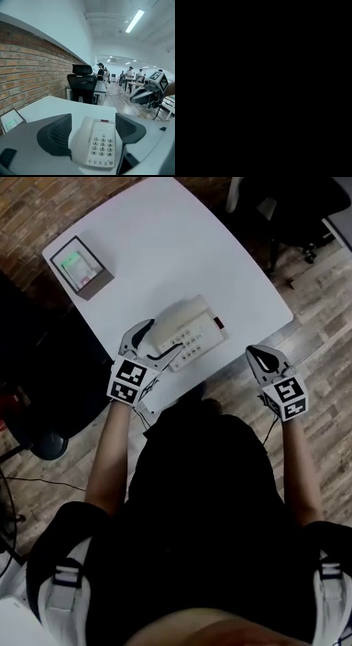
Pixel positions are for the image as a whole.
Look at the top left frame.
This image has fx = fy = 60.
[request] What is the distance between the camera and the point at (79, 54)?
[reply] 1.277 m
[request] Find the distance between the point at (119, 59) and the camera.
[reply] 4.226 m
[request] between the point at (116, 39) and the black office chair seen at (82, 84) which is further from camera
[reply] The point at (116, 39)
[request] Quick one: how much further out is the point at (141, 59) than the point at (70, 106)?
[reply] 1.644 m
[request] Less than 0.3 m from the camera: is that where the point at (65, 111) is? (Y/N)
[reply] N
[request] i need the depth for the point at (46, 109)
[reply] 0.423 m
